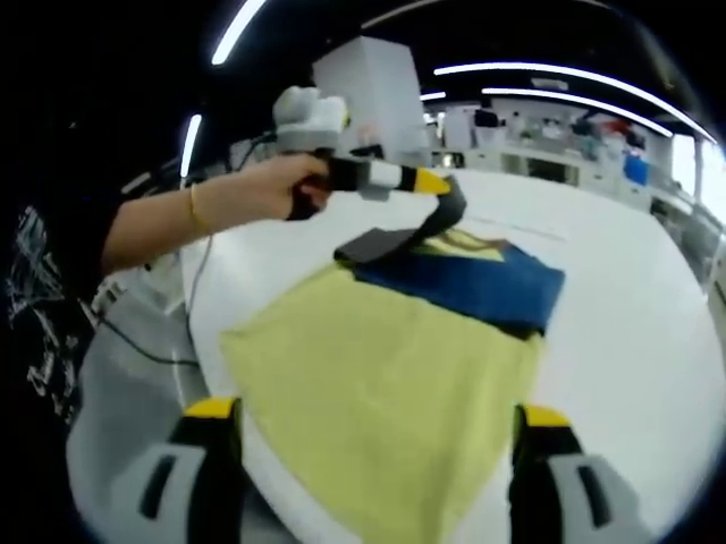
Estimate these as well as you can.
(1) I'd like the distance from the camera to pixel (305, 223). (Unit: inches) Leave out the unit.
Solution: 26.2
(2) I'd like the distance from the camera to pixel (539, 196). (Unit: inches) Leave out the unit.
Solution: 19.5
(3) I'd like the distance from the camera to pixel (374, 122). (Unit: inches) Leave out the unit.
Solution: 93.3
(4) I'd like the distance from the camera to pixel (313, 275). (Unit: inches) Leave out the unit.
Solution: 15.7
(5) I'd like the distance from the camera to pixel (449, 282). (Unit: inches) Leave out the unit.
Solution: 11.9
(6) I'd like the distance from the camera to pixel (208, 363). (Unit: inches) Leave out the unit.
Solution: 11.0
